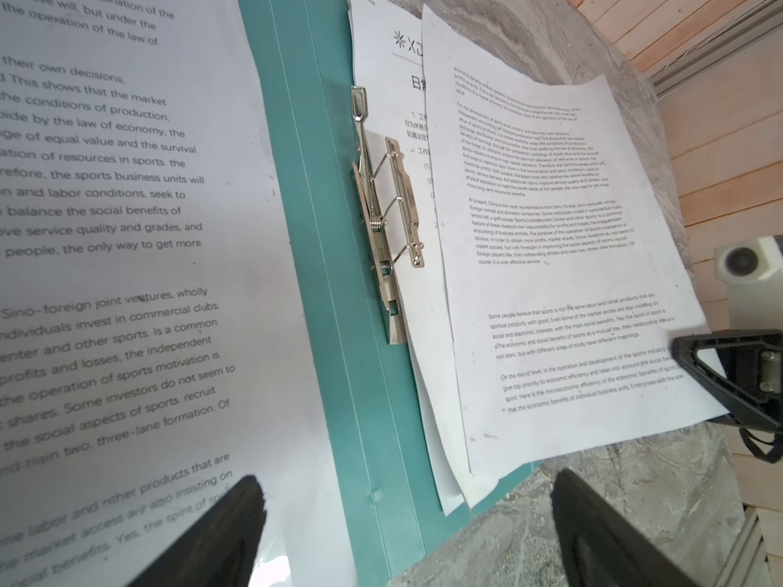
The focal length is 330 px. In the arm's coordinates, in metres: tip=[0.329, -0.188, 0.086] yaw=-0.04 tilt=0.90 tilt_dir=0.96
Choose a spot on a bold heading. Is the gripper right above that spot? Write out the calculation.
Bold heading: at (419, 84)
Spot straight below the gripper: (317, 454)
Gap right in the image ≈ 0.057 m
Gap up in the image ≈ 0.221 m
Image right, in the arm's axes = (cos(yaw), sin(yaw)) = (cos(-0.04), sin(-0.04)) = (0.999, -0.040)
Image up, in the arm's axes = (-sin(yaw), cos(yaw)) = (0.040, 0.999)
Move = gap right × image right + gap up × image up = 0.057 × (0.999, -0.040) + 0.221 × (0.040, 0.999) = (0.066, 0.218) m
New position = tip + move = (0.329, -0.188) + (0.066, 0.218) = (0.395, 0.030) m
Distance to move = √(0.066² + 0.218²) = 0.228 m
Lined up (within 0.02 m)? 0.228 ≥ 0.02, so no
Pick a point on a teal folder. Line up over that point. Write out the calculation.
Teal folder: at (312, 255)
Spot straight below the gripper: (317, 454)
Gap right in the image ≈ -0.009 m
Gap up in the image ≈ 0.088 m
Image right, in the arm's axes = (cos(yaw), sin(yaw)) = (cos(-0.04), sin(-0.04)) = (0.999, -0.040)
Image up, in the arm's axes = (-sin(yaw), cos(yaw)) = (0.040, 0.999)
Move = gap right × image right + gap up × image up = -0.009 × (0.999, -0.040) + 0.088 × (0.040, 0.999) = (-0.005, 0.088) m
New position = tip + move = (0.329, -0.188) + (-0.005, 0.088) = (0.324, -0.100) m
Distance to move = √((-0.005)² + 0.088²) = 0.088 m
Lined up before the move (within 0.02 m)? 0.088 ≥ 0.02, so no
